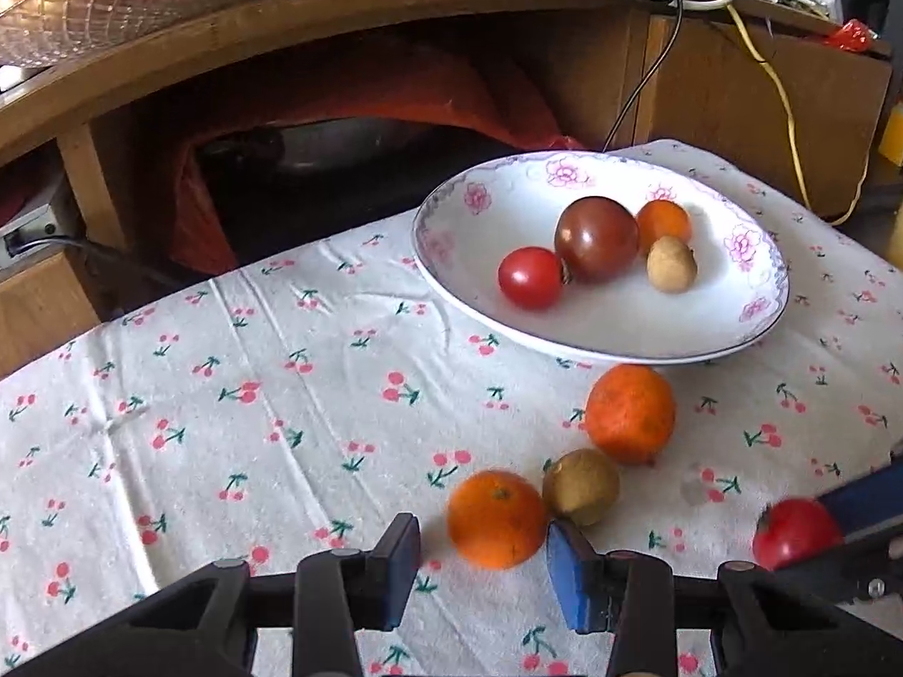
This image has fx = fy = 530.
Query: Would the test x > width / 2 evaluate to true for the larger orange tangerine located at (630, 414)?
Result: yes
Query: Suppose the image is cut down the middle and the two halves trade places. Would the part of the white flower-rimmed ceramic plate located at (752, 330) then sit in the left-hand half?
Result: yes
